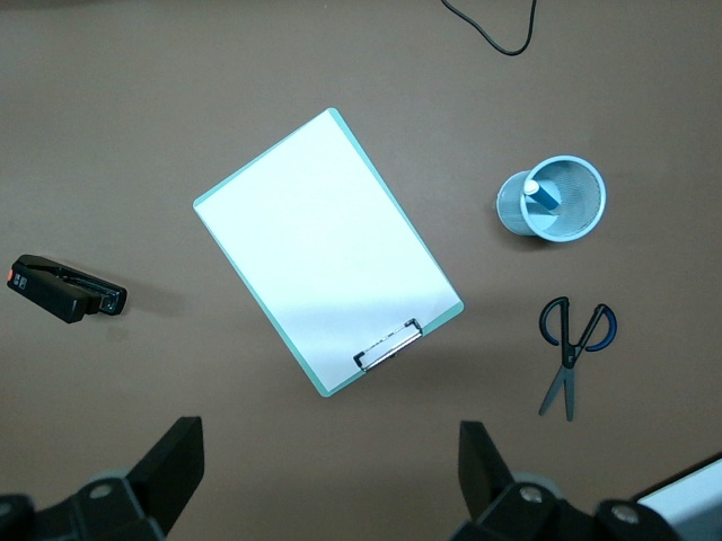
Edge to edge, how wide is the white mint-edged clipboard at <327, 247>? 0.221 m
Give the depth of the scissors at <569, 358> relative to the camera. 0.557 m
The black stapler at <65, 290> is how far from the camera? 0.496 m
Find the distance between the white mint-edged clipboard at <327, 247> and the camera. 0.560 m
